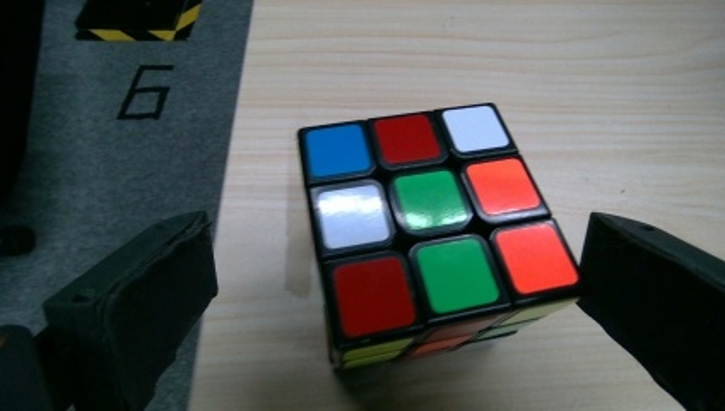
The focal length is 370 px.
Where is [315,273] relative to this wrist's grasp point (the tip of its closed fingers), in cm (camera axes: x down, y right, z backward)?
(1.7, -2.7, -2.4)

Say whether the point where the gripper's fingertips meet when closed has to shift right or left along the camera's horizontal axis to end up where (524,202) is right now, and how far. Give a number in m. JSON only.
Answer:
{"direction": "right", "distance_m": 0.029}

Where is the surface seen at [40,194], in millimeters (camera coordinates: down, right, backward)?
(-27, -758, -865)

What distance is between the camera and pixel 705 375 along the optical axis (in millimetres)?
61

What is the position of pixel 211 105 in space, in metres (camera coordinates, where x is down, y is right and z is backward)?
(-0.273, -0.413, -1.008)

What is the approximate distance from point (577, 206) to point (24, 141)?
1214 millimetres

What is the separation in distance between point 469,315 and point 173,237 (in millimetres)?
63

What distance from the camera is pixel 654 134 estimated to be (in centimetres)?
17.7

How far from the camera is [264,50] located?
19.7cm

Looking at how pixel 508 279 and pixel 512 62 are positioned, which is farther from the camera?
pixel 512 62

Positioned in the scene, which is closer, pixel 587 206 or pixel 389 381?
pixel 389 381

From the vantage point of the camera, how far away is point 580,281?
79 millimetres

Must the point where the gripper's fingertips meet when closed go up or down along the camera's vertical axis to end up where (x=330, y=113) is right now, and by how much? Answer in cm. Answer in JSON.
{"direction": "up", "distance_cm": 5.1}

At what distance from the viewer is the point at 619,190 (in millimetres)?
160

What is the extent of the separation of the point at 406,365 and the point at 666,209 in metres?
0.129

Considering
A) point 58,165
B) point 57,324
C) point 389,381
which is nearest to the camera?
point 57,324

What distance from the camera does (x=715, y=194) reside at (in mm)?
161

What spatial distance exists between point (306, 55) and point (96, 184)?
91.0 centimetres

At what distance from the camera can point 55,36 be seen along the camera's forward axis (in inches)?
44.25

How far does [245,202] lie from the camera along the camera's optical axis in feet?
0.496

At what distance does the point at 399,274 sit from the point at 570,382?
0.283 feet

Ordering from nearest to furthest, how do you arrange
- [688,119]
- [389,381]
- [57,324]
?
[57,324] → [389,381] → [688,119]

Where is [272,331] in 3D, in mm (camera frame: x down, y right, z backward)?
(43, -31, -127)

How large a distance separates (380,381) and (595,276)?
7.2 centimetres

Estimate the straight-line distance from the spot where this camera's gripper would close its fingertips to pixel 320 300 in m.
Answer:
0.040

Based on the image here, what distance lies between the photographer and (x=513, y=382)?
121mm

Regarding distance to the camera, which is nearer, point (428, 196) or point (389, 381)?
point (428, 196)
